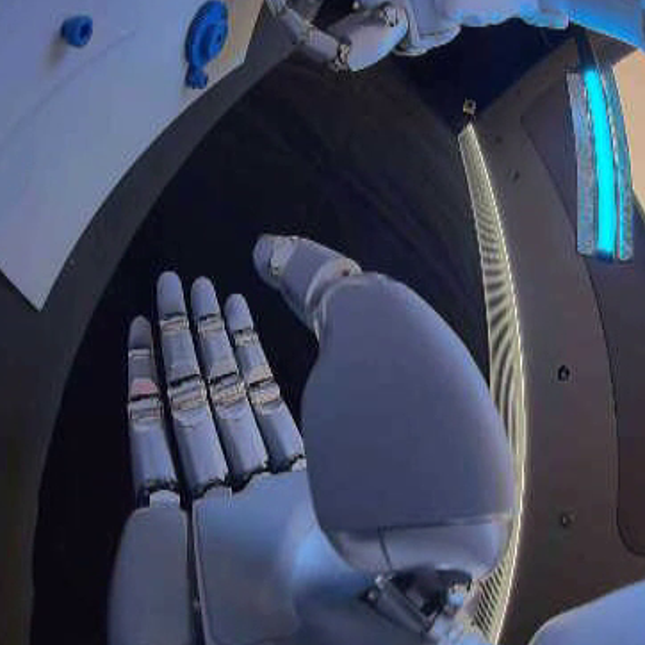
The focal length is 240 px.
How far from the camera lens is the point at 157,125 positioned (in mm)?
186

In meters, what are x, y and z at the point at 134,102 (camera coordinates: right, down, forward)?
(-0.158, -0.152, 0.133)

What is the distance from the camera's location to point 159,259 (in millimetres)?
266

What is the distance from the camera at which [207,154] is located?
0.337 metres

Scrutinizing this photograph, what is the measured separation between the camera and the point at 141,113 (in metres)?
0.150

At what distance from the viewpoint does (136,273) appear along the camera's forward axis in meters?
0.243

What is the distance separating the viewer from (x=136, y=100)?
0.439 ft

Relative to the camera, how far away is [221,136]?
360 mm

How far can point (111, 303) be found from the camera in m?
0.217

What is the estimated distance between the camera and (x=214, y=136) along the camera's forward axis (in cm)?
34.8
